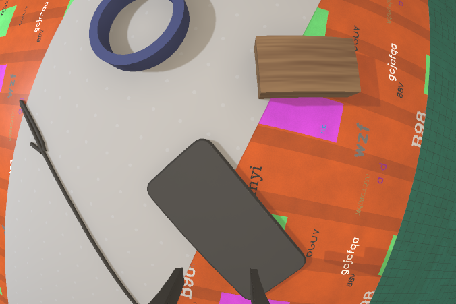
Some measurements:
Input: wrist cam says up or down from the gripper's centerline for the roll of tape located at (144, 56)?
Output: Up.
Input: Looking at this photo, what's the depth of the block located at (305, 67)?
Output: 17.5 cm.
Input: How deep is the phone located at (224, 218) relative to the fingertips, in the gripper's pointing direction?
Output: 8.9 cm.
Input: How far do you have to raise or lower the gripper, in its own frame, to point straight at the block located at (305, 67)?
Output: 13.4 cm up.
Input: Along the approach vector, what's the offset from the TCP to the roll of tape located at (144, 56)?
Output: 7.2 cm.
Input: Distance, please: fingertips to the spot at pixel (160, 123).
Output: 14.6 cm.
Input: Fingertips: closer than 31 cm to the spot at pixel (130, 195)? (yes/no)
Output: Yes.
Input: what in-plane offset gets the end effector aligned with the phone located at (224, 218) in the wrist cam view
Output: 0.0 cm to the right, 0.7 cm up.
